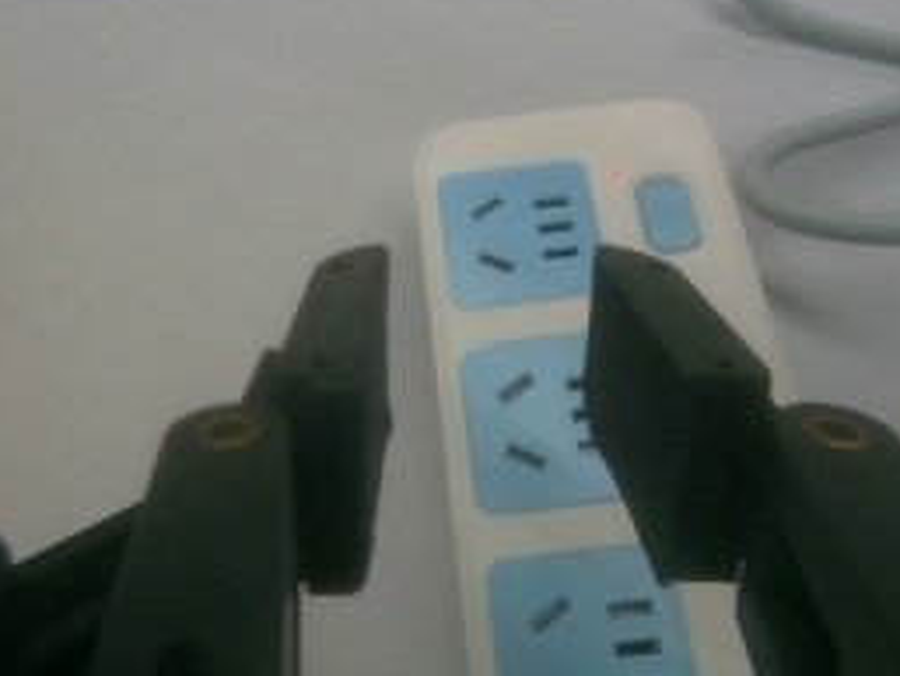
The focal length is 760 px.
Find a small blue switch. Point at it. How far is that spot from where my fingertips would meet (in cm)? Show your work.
Where the fingertips would meet: pixel (482, 300), depth ≈ 11.2 cm
Small blue switch: pixel (670, 211), depth ≈ 16.8 cm
Ahead = object depth - fingertip depth = 16.8 - 11.2 = 5.6 cm
Right of the fingertips ≈ 4.6 cm
Down from the fingertips ≈ -1.6 cm
Straight-line distance = sqrt(ahead^2 + right^2 + down^2) = sqrt(5.6^2 + 4.6^2 + (-1.6)^2) = 7.4 cm
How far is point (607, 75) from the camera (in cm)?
22.0
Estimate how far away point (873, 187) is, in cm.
19.9
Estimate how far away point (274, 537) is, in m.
0.057
